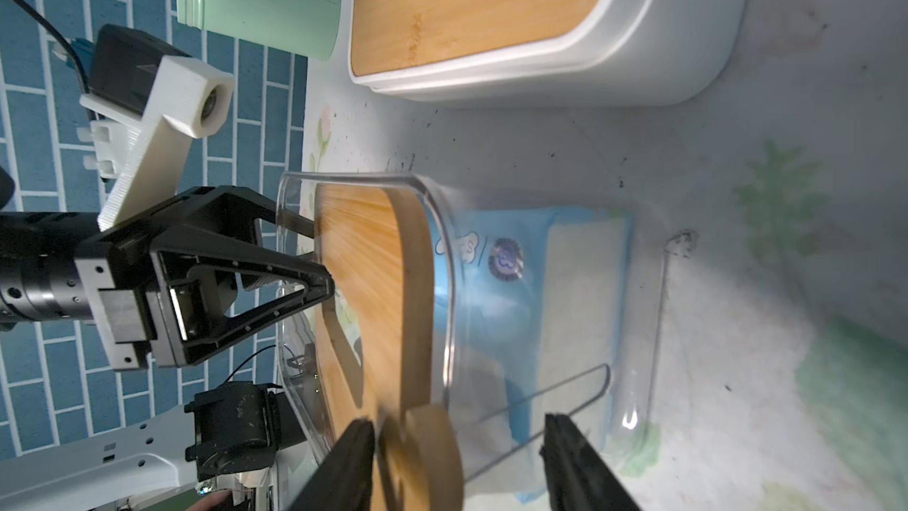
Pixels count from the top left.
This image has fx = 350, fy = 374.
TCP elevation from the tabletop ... 9.7 centimetres.
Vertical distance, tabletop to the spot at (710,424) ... 0.0 centimetres.
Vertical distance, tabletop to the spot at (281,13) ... 6.6 centimetres.
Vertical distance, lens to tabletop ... 15.4 centimetres.
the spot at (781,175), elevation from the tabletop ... 0.0 centimetres.
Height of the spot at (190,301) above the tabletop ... 15.3 centimetres.
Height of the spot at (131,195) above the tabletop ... 17.5 centimetres.
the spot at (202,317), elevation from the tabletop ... 14.8 centimetres.
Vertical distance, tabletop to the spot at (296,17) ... 5.0 centimetres.
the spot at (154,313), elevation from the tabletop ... 16.6 centimetres.
